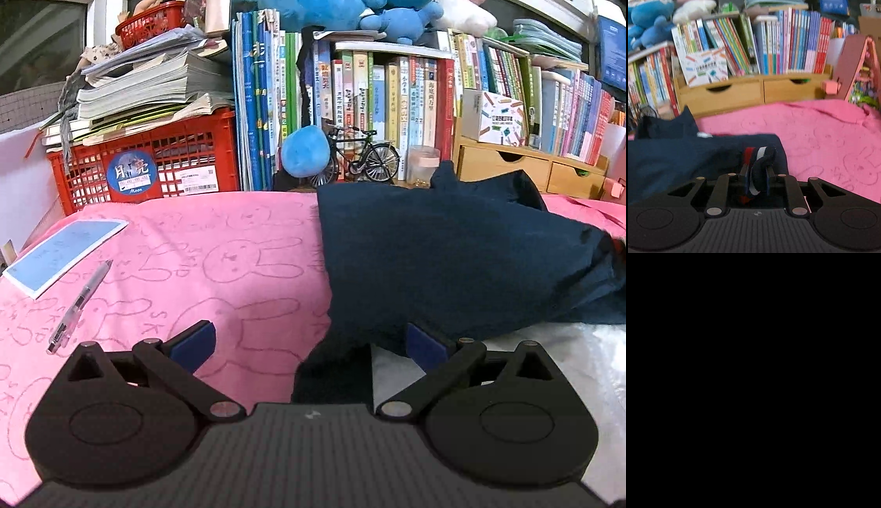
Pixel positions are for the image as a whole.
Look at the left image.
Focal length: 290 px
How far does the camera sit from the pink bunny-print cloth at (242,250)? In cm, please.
Approximately 29.0 centimeters.

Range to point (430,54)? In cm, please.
Approximately 35.8 centimeters.

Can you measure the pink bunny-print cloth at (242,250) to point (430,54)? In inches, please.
Approximately 16.3 inches.

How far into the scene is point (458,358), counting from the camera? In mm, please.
Approximately 79 millimeters.

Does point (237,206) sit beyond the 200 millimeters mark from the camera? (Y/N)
Y.

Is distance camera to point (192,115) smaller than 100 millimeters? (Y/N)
N.

